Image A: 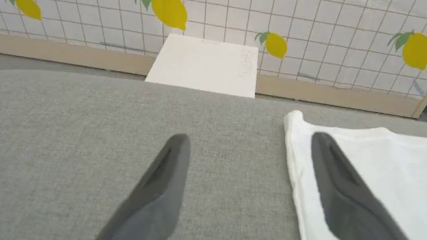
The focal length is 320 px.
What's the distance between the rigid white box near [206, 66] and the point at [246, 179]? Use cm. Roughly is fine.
51 centimeters.
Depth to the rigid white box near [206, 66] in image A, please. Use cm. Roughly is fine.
70 centimeters.
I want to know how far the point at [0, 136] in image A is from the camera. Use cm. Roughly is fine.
24 centimeters.
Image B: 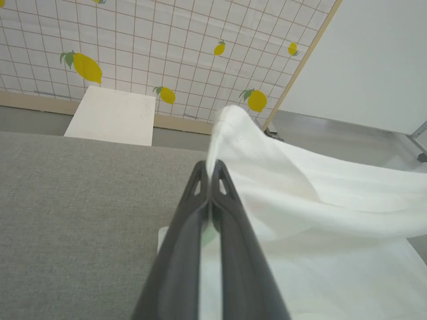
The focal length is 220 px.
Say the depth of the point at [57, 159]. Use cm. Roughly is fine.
26 centimeters.
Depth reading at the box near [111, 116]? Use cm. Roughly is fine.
63 centimeters.
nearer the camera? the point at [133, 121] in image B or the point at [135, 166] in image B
The point at [135, 166] in image B.
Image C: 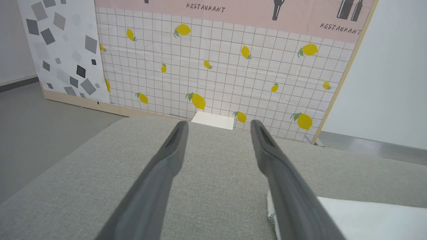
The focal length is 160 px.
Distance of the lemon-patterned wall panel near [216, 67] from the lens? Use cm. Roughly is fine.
84 centimeters.
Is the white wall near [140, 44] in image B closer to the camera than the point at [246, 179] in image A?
No.
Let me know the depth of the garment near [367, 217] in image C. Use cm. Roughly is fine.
23 centimeters.
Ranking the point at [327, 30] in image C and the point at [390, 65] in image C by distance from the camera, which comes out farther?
The point at [390, 65] in image C.
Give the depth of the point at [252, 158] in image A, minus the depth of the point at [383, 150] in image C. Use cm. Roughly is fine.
-82 centimeters.
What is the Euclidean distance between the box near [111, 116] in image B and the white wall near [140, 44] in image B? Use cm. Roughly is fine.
23 centimeters.
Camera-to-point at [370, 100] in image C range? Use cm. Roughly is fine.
94 centimeters.
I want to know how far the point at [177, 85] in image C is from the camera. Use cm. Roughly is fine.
92 centimeters.
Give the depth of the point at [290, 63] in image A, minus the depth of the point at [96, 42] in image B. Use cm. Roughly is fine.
20 centimeters.
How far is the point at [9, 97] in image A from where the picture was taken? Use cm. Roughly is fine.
28 centimeters.
